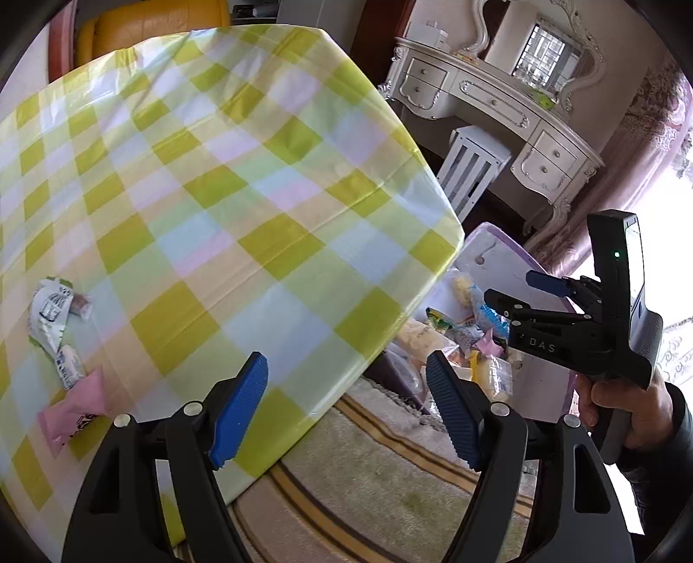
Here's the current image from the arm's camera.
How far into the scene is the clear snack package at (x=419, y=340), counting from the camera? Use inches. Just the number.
11.7
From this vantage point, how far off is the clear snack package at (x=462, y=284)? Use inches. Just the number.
16.4
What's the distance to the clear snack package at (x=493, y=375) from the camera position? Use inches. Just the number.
11.5
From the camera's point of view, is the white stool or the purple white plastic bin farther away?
white stool
